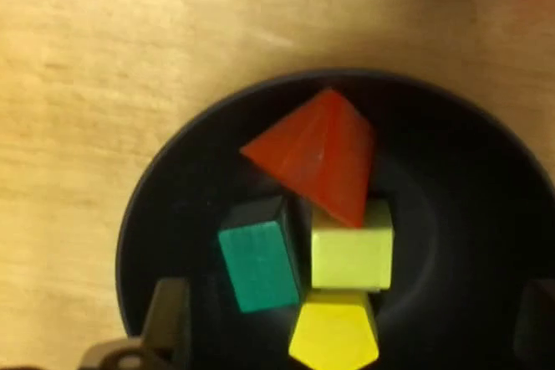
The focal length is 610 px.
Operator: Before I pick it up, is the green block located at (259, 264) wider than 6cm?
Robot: No
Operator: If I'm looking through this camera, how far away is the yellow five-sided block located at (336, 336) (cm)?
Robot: I'd estimate 26.2cm.
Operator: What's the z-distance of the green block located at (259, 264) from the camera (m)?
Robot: 0.257m from the camera.
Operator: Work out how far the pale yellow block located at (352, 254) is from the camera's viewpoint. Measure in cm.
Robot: I'd say 25.8cm.
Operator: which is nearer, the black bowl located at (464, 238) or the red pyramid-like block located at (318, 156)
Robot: The red pyramid-like block is in front.
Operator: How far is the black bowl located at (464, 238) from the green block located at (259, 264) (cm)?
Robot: Best guess: 9.2cm.
